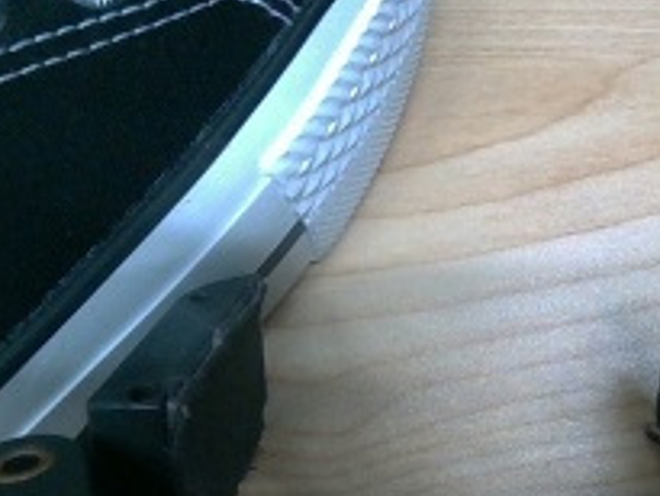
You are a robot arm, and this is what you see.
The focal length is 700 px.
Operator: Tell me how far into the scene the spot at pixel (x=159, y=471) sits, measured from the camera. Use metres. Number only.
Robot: 0.064
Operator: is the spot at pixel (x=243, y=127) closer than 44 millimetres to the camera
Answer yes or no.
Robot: No.
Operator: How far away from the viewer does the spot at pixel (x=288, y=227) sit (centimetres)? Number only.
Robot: 10.5
